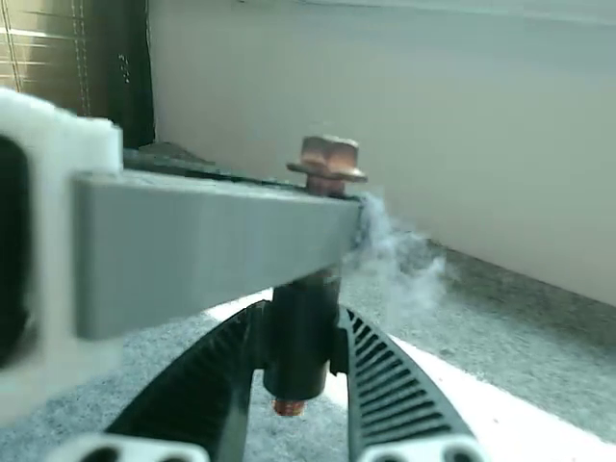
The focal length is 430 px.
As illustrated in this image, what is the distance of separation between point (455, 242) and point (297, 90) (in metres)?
0.270

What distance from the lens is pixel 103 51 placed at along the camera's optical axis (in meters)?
0.689

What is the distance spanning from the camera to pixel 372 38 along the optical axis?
0.473 metres

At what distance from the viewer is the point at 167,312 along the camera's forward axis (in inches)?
2.49

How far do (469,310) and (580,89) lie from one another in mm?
217

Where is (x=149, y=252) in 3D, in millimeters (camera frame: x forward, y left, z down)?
(58, 22, 3)

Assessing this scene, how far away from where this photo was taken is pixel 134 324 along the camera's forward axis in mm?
60

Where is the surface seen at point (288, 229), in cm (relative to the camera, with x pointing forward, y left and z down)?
(8.1, 0.6, 0.0)

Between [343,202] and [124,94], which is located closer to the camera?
[343,202]

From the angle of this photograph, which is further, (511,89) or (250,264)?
(511,89)

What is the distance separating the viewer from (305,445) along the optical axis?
25.2 centimetres

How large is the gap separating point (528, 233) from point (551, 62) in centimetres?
16.3

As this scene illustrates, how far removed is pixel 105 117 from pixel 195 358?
750 mm

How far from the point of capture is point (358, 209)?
113mm

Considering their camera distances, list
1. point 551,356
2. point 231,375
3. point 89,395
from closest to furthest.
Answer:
point 231,375
point 89,395
point 551,356

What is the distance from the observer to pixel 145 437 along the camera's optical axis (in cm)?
7.6

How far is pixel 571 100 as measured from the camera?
38.6cm

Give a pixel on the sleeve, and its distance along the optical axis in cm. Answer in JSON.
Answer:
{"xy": [297, 361], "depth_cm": 11.6}
